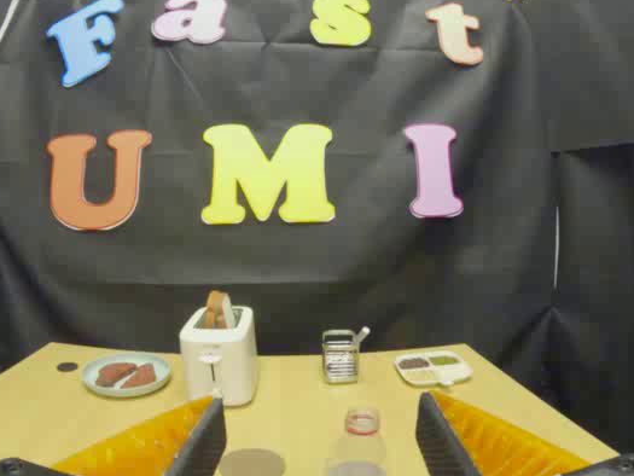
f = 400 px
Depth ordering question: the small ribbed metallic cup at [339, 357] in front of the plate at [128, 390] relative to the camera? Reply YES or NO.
NO
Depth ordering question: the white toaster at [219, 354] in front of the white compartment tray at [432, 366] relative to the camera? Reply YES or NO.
YES
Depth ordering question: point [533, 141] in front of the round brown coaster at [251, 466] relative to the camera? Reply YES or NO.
NO
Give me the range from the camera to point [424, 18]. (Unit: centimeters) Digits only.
109.3
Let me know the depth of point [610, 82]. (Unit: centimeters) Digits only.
83.5
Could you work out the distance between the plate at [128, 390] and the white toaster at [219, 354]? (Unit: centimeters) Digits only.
21.4
